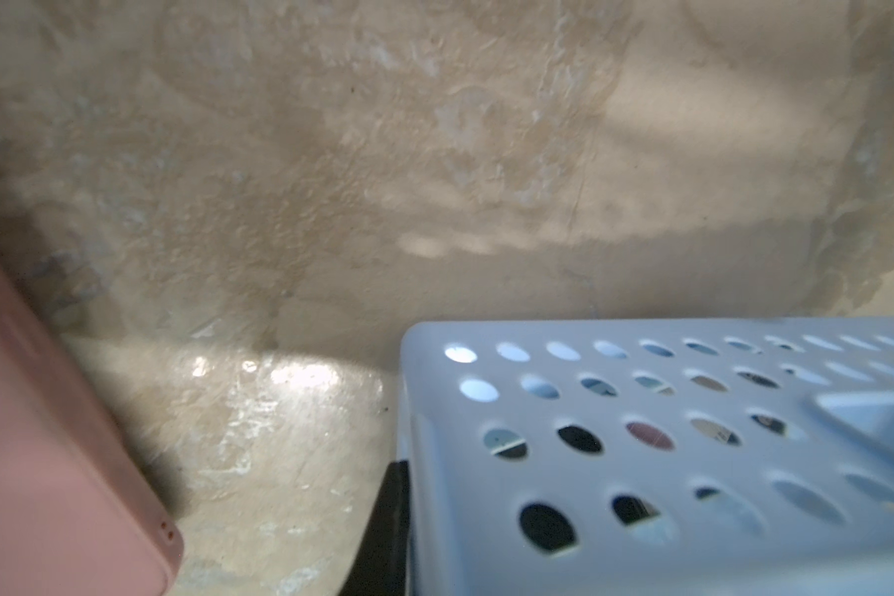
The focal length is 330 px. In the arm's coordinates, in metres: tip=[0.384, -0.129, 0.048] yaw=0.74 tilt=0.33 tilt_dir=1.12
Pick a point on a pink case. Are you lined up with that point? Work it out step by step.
Pink case: at (61, 520)
Going straight down, the gripper lands at: (393, 413)
Error right in the image ≈ -0.089 m
Error up in the image ≈ 0.000 m
Image right, in the arm's axes = (cos(yaw), sin(yaw)) = (cos(0.74), sin(0.74)) = (0.738, 0.674)
Image up, in the arm's axes = (-sin(yaw), cos(yaw)) = (-0.674, 0.738)
Move = error right · image right + error up · image up = -0.089 · (0.738, 0.674) + 0.000 · (-0.674, 0.738) = (-0.066, -0.060) m
Target = tip + move = (0.384, -0.129) + (-0.066, -0.060) = (0.318, -0.189) m
Length of the move = √((-0.066)² + (-0.060)²) = 0.089 m
Lined up (within 0.02 m)? 0.089 ≥ 0.02, so no
